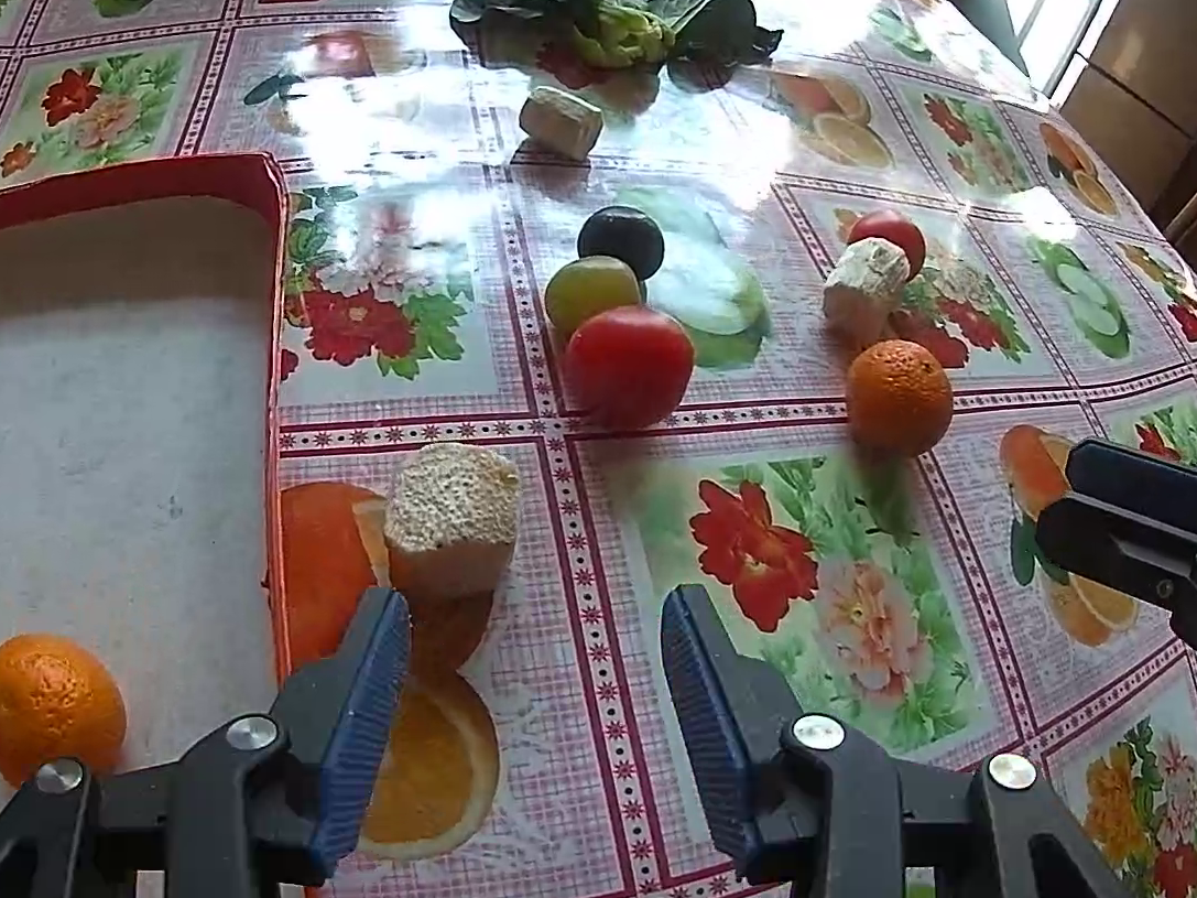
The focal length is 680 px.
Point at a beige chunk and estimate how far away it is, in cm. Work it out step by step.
Location: (454, 508)
Edges: (448, 598), (453, 442)
Apparent span = sqrt((453 - 448)^2 + (598 - 442)^2) = 156 px
Physical span: about 3.3 cm
Depth = focal length * physical span / apparent span = 680 * 3.3 / 156 = 14.4 cm
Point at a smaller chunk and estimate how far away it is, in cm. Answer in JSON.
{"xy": [870, 274], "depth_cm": 20.5}
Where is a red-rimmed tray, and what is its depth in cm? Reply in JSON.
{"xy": [7, 409], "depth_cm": 15.5}
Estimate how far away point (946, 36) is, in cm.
40.1
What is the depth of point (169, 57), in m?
0.26
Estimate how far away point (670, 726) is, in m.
0.14
